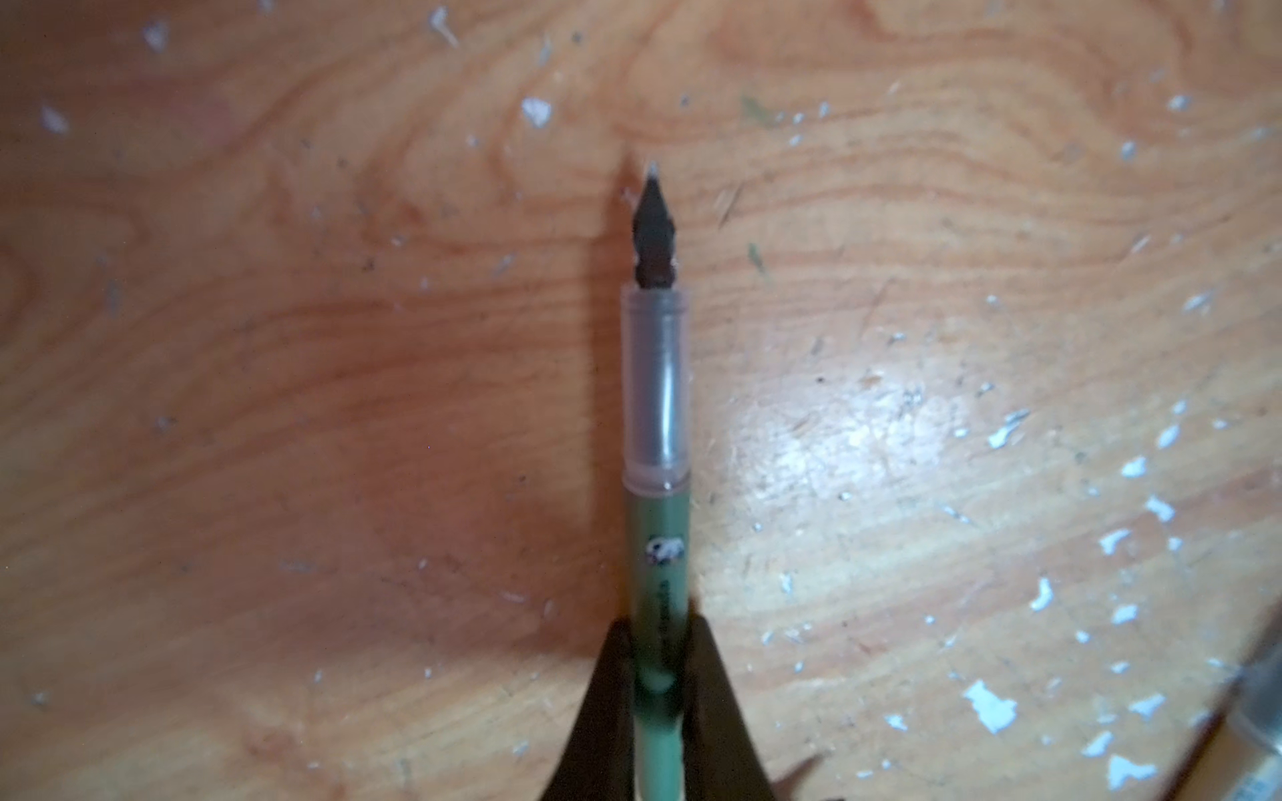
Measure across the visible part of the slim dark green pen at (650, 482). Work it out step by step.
True size ≈ 1.2 cm
Edge pixels: (623, 483), (689, 482)
Size in the image = √((689 - 623)² + (483 - 482)²) = 66 px
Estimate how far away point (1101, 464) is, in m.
0.093
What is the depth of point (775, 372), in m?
0.080
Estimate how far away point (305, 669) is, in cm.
9.2
